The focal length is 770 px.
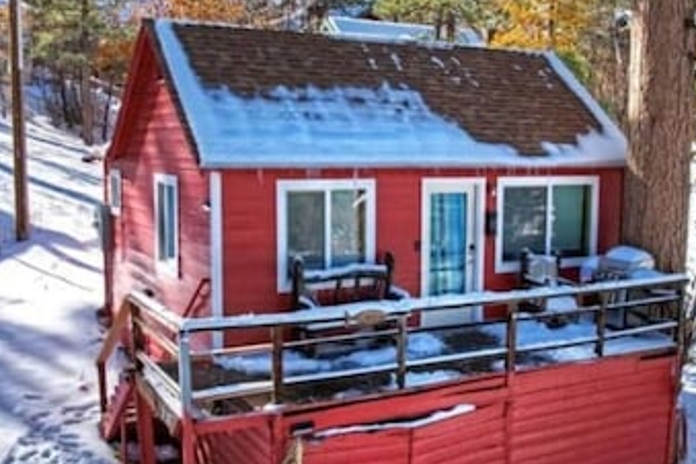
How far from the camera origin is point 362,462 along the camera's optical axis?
6452 millimetres

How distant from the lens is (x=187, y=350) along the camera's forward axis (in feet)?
18.9

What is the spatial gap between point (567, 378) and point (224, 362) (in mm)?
3403

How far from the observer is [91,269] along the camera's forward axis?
44.3 feet

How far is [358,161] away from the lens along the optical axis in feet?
27.3

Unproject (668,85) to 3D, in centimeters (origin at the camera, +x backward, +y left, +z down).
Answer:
(-910, -386, -177)

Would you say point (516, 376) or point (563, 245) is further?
point (563, 245)

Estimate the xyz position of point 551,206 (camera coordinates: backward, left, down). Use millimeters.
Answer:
(-9730, -2611, -326)

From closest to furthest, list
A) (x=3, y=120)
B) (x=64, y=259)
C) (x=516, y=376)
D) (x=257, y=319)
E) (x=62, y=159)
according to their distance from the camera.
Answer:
(x=257, y=319) < (x=516, y=376) < (x=64, y=259) < (x=62, y=159) < (x=3, y=120)

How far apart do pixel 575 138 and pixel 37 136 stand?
20.5 meters

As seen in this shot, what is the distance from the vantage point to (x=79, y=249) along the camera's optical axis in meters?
14.5

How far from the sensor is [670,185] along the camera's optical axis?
926 cm

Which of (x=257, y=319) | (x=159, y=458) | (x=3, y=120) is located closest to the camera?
(x=257, y=319)

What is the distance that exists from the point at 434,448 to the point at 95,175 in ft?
53.1

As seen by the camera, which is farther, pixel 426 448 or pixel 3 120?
pixel 3 120

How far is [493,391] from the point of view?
711 cm

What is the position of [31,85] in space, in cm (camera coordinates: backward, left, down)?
(-3432, 1359, -632)

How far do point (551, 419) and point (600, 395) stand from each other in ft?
2.20

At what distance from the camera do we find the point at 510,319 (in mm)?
7012

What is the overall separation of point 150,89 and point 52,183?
10420 mm

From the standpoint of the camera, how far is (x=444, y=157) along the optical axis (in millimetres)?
8809

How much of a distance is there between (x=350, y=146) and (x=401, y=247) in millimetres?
1325
